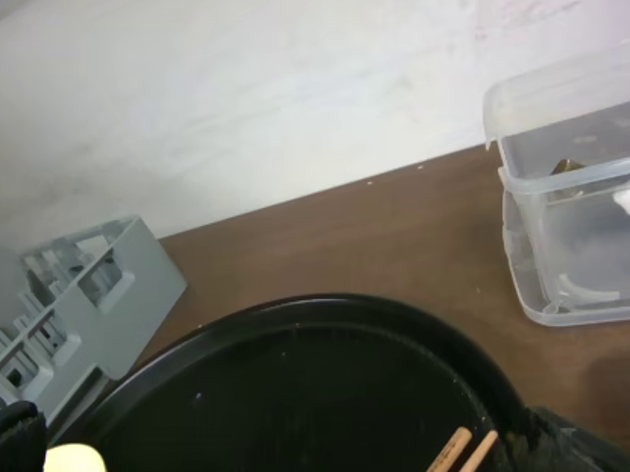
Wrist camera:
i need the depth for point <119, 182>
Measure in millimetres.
722 millimetres
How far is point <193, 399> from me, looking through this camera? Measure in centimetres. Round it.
39 centimetres
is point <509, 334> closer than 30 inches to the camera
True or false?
true
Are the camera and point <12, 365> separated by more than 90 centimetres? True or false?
false
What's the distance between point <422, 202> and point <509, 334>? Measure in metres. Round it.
0.22 metres
